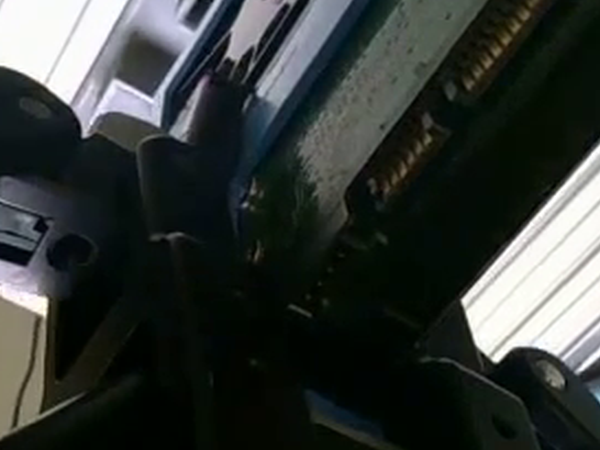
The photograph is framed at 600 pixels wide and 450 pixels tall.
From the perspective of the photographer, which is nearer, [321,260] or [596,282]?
[321,260]

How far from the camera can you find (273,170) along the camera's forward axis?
122 millimetres

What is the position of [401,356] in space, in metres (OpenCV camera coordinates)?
(0.012, 0.016, 0.110)

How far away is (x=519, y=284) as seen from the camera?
1.833 feet

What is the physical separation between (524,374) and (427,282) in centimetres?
2.6

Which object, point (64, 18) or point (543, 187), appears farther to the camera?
point (64, 18)

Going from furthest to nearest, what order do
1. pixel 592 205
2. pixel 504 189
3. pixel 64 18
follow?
pixel 592 205 > pixel 64 18 > pixel 504 189

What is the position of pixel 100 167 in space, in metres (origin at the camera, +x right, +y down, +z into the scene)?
(-0.027, -0.008, 0.115)

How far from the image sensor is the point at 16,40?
46.3cm

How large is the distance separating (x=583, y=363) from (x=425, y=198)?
1.757 feet

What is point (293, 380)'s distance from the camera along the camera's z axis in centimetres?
8.9

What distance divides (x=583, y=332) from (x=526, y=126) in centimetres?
51.9

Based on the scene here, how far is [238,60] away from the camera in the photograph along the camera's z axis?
15.4 cm

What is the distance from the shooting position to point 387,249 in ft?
0.33

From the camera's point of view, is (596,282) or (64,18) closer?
(64,18)

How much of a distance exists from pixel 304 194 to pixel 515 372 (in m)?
0.04

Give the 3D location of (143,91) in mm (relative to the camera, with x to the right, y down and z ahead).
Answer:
(-86, -73, 471)

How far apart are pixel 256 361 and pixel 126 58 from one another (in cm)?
40.1

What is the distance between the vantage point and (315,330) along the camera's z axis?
4.22 inches

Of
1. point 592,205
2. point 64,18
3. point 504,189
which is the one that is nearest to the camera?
point 504,189

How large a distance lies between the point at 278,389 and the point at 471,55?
0.04 metres

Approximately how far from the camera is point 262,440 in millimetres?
79

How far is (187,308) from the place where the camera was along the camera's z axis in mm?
89
